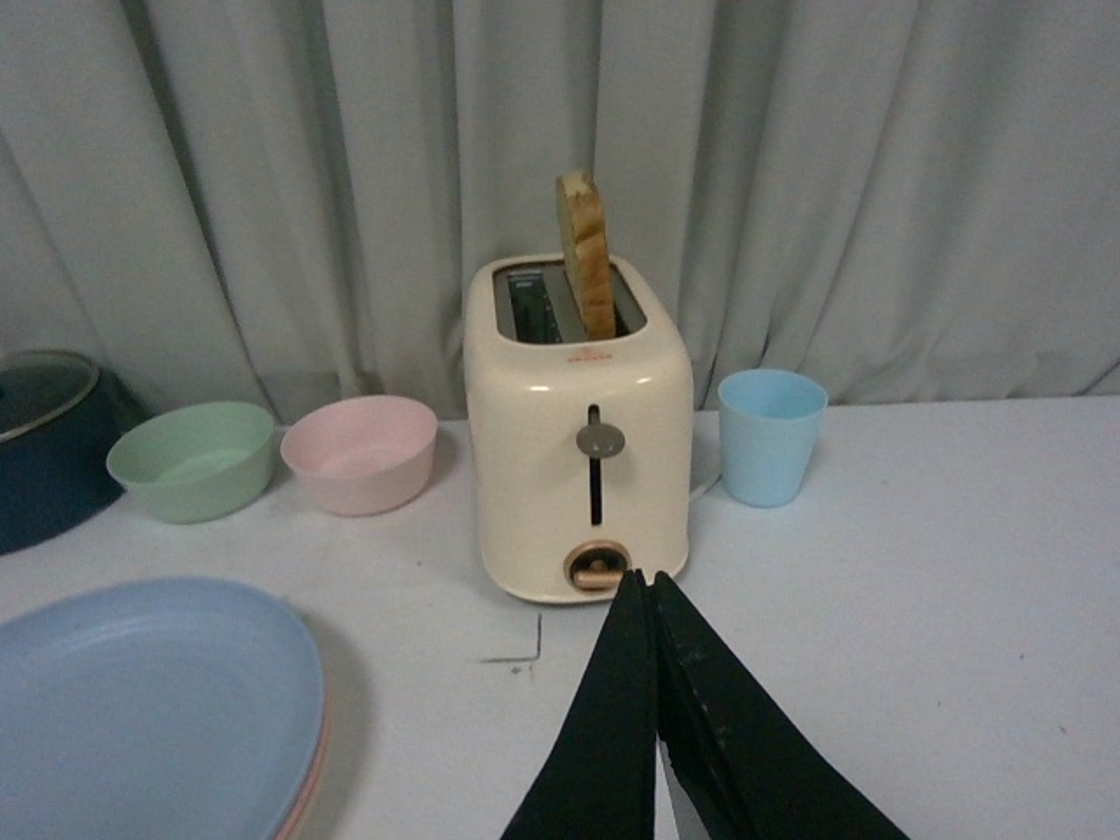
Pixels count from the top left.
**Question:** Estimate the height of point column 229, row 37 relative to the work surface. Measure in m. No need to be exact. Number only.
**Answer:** 0.32

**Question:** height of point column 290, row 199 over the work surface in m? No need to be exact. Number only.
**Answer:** 0.22

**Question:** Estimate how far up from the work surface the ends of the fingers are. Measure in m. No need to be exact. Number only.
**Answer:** 0.25

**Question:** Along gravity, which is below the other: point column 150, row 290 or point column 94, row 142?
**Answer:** point column 150, row 290

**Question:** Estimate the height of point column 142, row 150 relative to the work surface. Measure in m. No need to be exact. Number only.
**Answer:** 0.25

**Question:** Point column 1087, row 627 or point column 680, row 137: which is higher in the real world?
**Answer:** point column 680, row 137

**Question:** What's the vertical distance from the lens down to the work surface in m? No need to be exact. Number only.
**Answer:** 0.32

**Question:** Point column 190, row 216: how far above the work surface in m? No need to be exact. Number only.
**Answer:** 0.20

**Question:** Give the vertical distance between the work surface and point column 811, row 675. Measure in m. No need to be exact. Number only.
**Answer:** 0.00

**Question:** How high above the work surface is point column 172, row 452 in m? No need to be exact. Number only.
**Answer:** 0.02

